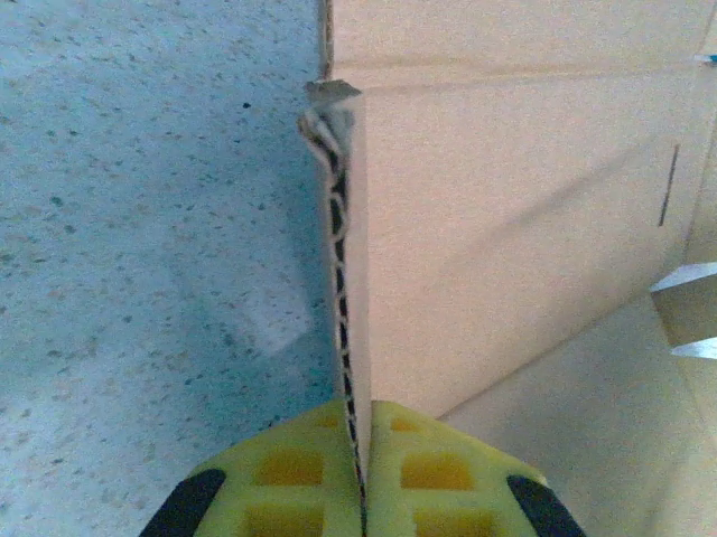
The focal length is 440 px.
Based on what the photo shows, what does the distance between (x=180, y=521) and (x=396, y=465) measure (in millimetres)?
31

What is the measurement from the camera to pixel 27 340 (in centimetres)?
15.0

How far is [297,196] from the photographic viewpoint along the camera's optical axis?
21.3cm

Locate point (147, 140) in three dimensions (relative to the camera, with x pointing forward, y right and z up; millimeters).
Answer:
(186, -91, 55)

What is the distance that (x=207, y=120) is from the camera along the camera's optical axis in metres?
0.201

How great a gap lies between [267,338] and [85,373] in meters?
0.068

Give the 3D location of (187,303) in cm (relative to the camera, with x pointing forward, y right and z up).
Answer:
(17.8, -7.0, -1.5)

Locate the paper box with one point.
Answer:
(504, 224)

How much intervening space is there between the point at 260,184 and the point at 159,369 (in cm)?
9.3

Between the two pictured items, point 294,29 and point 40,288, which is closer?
point 40,288

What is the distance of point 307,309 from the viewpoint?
201 millimetres

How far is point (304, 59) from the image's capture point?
23.5 cm

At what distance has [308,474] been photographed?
2.76 inches

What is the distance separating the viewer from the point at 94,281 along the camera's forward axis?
6.46 inches

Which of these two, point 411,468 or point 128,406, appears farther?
point 128,406

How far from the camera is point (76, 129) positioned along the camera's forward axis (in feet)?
0.571

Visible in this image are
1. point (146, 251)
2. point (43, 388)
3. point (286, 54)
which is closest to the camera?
point (43, 388)

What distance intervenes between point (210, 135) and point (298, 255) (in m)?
0.068
